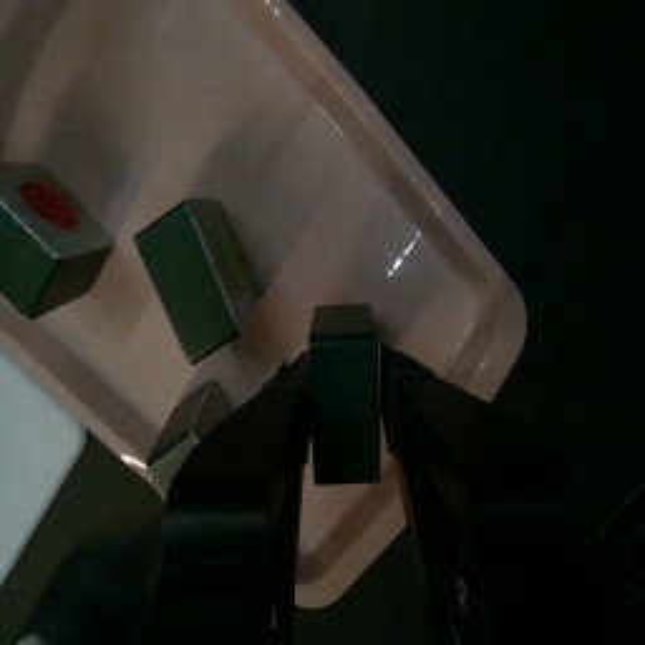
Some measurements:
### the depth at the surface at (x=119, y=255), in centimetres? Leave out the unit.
15.9

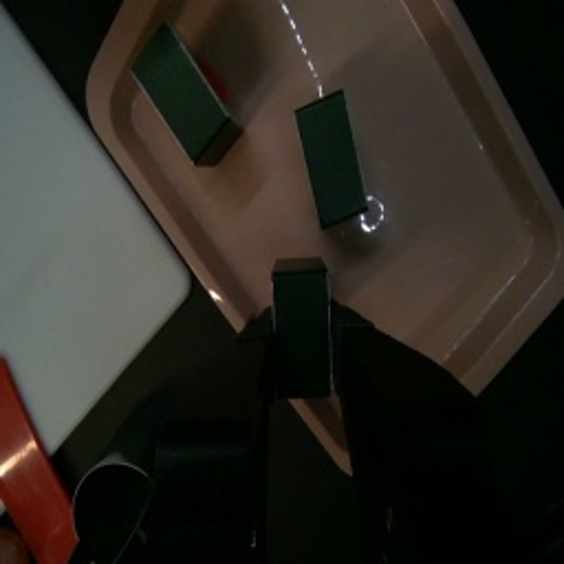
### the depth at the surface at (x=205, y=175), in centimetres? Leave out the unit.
17.1

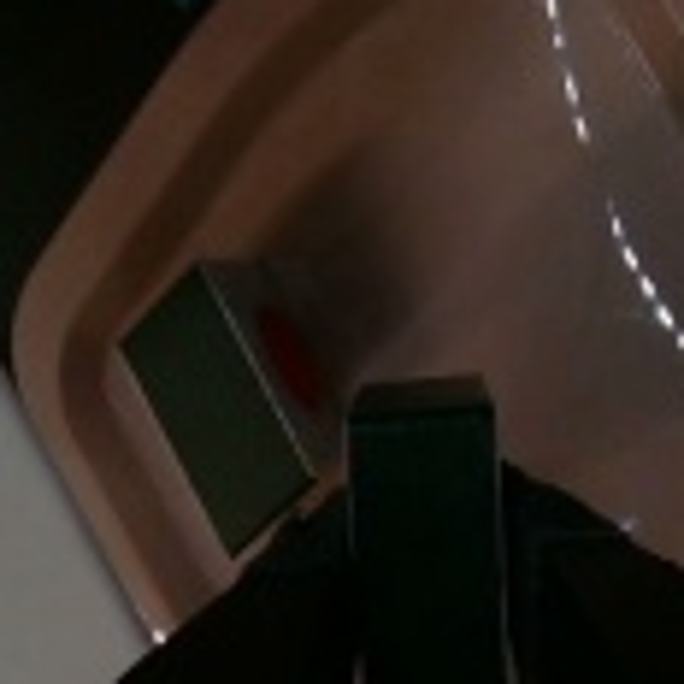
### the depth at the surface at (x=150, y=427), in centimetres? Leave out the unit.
20.5

